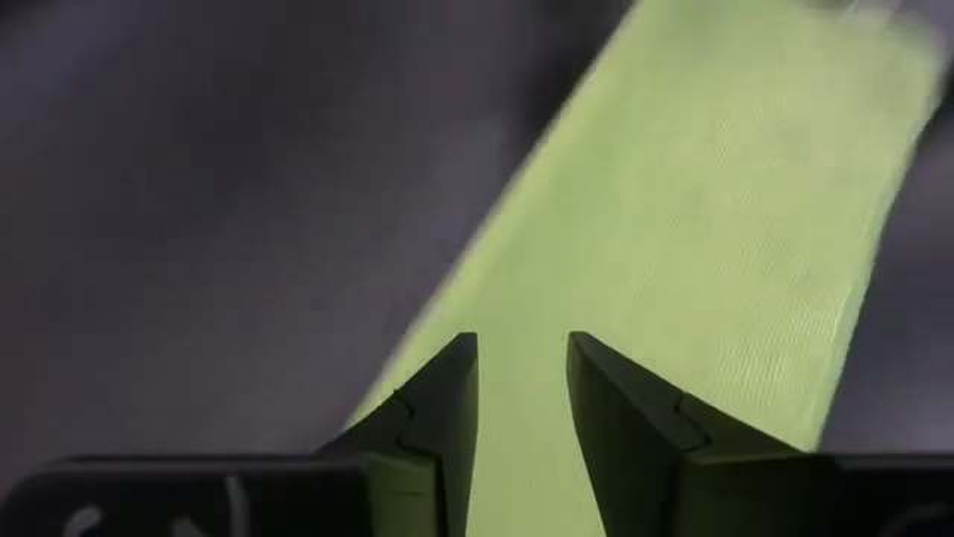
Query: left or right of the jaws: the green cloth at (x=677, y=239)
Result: Right.
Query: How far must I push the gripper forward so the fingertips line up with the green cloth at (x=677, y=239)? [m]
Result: Around 0.11 m.
